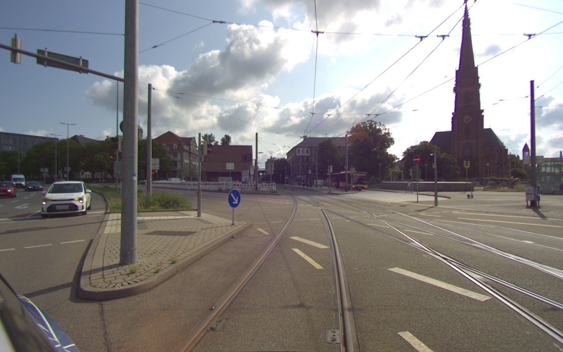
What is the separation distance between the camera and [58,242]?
694cm

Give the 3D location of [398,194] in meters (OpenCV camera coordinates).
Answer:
(17.70, 2.72, 42.50)

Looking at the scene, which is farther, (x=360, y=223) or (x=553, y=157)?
(x=553, y=157)

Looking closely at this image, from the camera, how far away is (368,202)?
70.7 ft

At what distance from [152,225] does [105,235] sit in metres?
1.77

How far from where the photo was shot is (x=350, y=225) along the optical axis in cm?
982

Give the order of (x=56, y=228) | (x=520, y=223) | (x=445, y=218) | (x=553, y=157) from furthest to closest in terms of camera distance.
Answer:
1. (x=553, y=157)
2. (x=445, y=218)
3. (x=520, y=223)
4. (x=56, y=228)

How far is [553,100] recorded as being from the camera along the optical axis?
17761mm

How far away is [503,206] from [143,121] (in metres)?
22.3

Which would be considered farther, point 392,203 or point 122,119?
point 122,119

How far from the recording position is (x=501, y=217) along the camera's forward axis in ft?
41.5

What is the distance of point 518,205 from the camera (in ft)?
64.3

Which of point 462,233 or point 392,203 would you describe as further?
point 392,203

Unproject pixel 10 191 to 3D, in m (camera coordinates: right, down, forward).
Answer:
(-24.74, 1.44, 27.16)

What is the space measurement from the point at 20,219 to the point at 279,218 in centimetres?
963

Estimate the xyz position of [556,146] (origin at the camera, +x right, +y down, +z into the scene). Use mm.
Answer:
(16851, -1682, 17626)

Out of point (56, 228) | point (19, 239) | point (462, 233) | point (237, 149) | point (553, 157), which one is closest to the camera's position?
point (19, 239)

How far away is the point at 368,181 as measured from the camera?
43.6m

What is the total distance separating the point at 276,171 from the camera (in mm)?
38233

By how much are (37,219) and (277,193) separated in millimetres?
23506

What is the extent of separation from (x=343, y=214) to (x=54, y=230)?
10.8 m

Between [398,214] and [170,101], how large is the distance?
12.2 meters

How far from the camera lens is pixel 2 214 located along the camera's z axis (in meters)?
12.7
